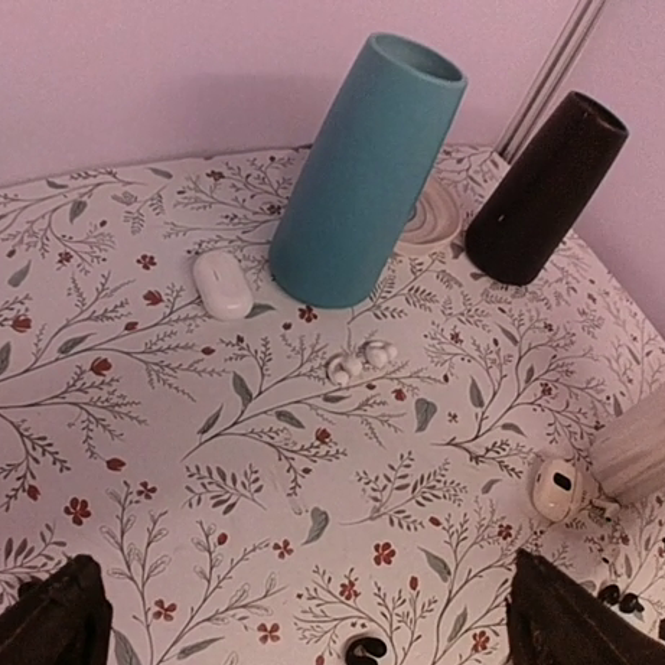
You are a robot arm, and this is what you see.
Q1. Horizontally speaking, is the black cylinder at pixel x=547, y=188 between the teal cup and the left edge of the image?
A) no B) yes
A1. A) no

Q2. Which way, left or right in the image, would the teal cup be shoved if the black cylinder at pixel x=547, y=188 were pushed straight into it?
A) right B) left
A2. B) left

